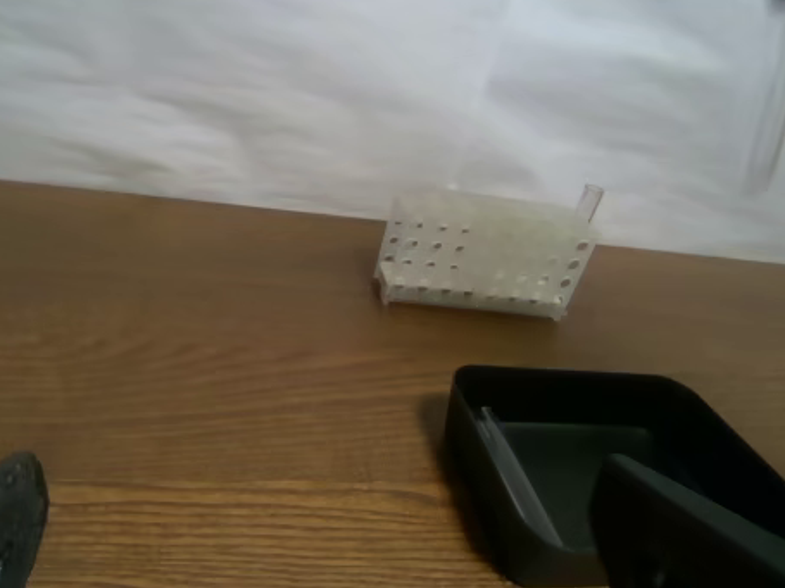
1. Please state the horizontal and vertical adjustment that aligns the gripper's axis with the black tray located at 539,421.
right 0.149 meters and down 0.184 meters
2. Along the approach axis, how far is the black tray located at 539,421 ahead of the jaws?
~0.237 meters
